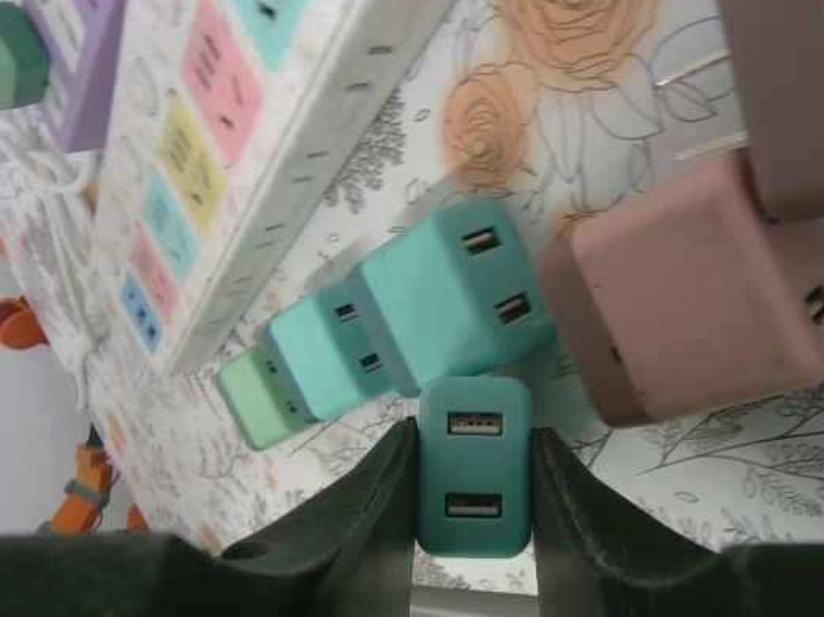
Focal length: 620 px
In terms of the image's left and right, which way does the teal plug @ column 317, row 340 go to reach the purple socket strip?
A) left
B) right
A
Which way, up or down in the image, would the teal plug have to slide to end up at the purple socket strip?
A) down
B) up
B
